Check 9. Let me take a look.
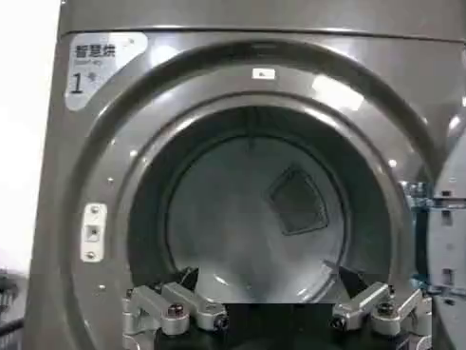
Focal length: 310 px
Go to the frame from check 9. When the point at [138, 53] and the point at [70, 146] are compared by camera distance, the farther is the point at [138, 53].
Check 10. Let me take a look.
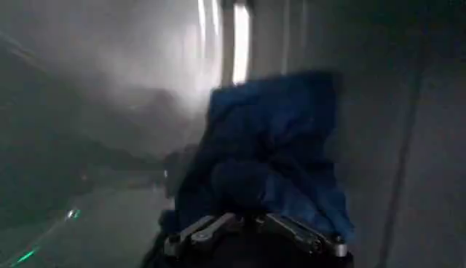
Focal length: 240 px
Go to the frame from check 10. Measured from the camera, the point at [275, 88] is 18 cm away.
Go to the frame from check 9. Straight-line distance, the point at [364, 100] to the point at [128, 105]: 12 cm.
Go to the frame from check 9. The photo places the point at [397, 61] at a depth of 16 cm.
